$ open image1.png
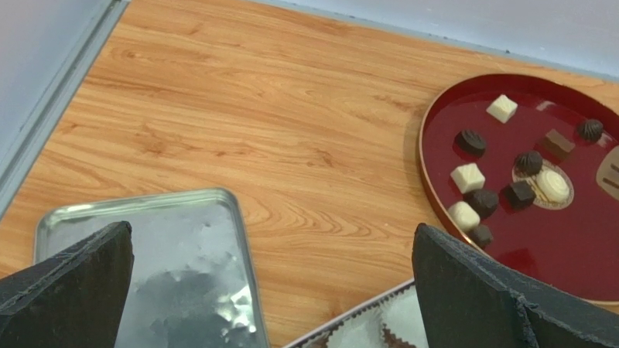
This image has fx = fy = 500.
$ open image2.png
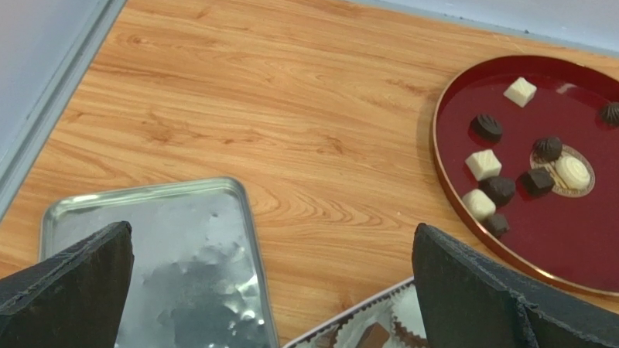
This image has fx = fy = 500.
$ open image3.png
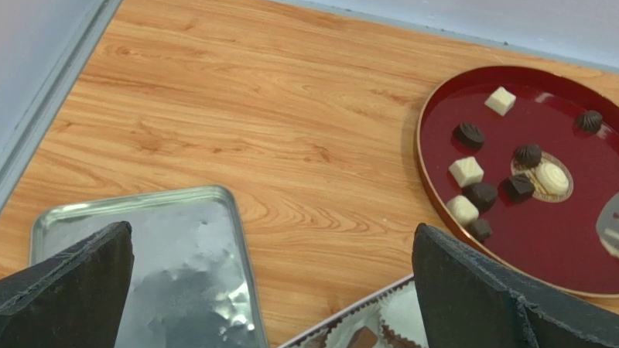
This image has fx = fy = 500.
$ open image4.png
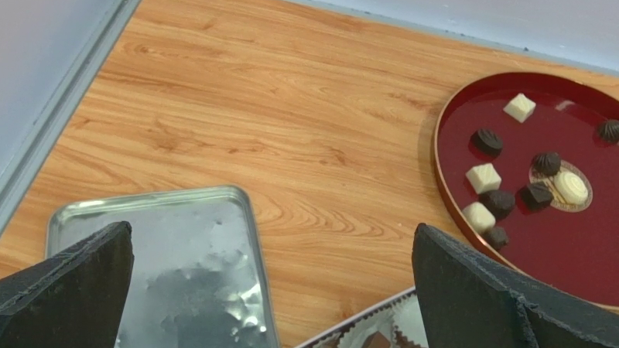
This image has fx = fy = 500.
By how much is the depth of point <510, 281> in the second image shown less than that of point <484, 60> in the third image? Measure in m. 0.583m.
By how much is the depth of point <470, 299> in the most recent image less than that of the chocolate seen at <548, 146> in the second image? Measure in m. 0.451m.
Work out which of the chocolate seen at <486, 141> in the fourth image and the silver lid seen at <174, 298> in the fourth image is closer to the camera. The silver lid.
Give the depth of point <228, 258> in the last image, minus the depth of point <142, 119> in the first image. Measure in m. -0.086m.
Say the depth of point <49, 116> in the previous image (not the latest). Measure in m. Around 0.530m.
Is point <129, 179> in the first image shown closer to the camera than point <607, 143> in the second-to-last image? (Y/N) Y.
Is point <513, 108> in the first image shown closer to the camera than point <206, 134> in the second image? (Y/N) N.
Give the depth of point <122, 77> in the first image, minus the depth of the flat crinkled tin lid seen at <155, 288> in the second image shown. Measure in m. 0.149m.
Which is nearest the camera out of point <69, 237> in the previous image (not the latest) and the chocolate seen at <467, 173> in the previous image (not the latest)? Point <69, 237> in the previous image (not the latest).
